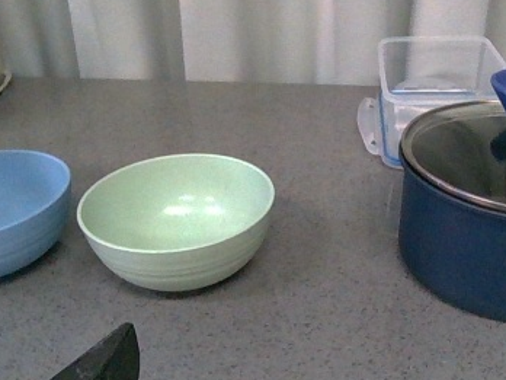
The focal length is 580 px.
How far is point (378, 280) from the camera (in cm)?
41.5
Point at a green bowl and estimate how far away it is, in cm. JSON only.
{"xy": [176, 223], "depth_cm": 45.8}
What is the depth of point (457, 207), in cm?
35.0
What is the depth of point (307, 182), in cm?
54.1
